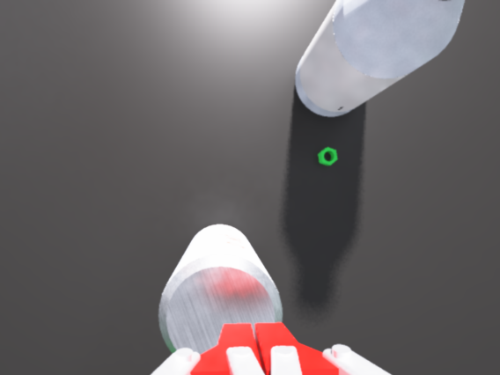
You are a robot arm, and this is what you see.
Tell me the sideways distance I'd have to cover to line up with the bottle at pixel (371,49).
6.4 centimetres to the right

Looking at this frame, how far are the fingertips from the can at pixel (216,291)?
about 2.7 centimetres

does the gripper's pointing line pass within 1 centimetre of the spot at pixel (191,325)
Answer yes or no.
no

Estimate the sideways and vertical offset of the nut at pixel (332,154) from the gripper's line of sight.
8.1 centimetres to the right, 8.4 centimetres up

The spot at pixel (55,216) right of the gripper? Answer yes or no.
no

